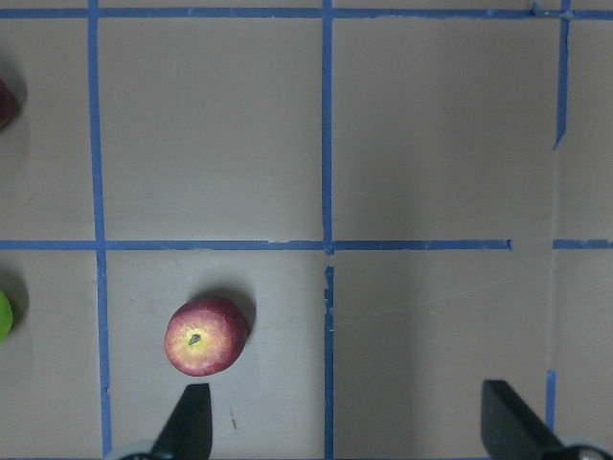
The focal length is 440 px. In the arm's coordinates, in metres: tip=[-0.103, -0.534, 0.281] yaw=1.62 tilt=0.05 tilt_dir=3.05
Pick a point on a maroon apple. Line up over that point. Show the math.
Maroon apple: pixel (207, 331)
Going straight down, the gripper lands at: (321, 269)
Error right in the image ~ -0.110 m
Error up in the image ~ -0.049 m
Image right, in the arm's axes = (cos(yaw), sin(yaw)) = (cos(1.62), sin(1.62)) = (-0.049, 0.999)
Image up, in the arm's axes = (-sin(yaw), cos(yaw)) = (-0.999, -0.049)
Move = error right * image right + error up * image up = -0.110 * (-0.049, 0.999) + (-0.049) * (-0.999, -0.049) = (0.054, -0.107) m
Target = tip + move = (-0.103, -0.534) + (0.054, -0.107) = (-0.049, -0.641) m
Length of the move = sqrt(0.054**2 + (-0.107)**2) = 0.120 m
Lined up before the move (within 0.02 m)? 0.120 >= 0.02, so no
